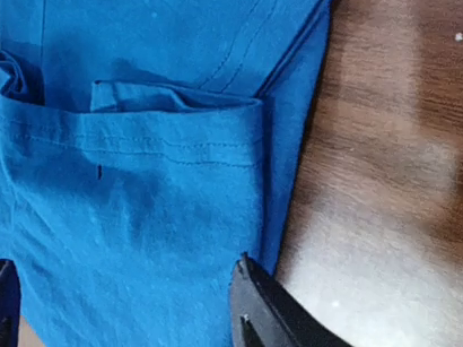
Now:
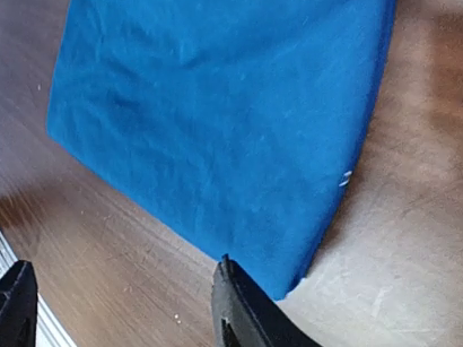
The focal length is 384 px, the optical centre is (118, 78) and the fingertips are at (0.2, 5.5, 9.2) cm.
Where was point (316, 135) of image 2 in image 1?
out of view
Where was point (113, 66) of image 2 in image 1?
[26, 236]
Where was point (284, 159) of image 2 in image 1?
out of view
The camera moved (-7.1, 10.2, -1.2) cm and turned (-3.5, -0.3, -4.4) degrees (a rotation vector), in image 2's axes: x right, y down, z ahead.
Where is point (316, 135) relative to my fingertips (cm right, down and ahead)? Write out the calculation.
Match in image 1: out of view, so can't triangulate
Depth by eye: about 15.9 cm
Right of the camera: about 9.1 cm
Down from the camera: about 2.6 cm
From the fingertips = (right, down, depth) - fingertips = (9.1, 2.6, 15.9) - (0.2, 5.5, 9.2) = (8.9, -2.9, 6.7) cm
If I closed now, would that point be between the fingertips? no
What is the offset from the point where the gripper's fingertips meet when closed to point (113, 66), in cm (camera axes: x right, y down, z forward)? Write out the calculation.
Match in image 1: (26, 236)
Lens distortion: too large to triangulate
Depth by eye: about 29.3 cm
Right of the camera = (x - centre x) * depth / focal length = (113 - 118) * 29.3 / 384 = -0.4 cm
Down from the camera = (y - centre y) * depth / focal length = (66 - 78) * 29.3 / 384 = -0.9 cm
From the fingertips = (right, down, depth) - fingertips = (-0.4, -0.9, 29.3) - (0.2, 5.5, 9.2) = (-0.6, -6.4, 20.1) cm
If I closed now, would that point be between the fingertips? no
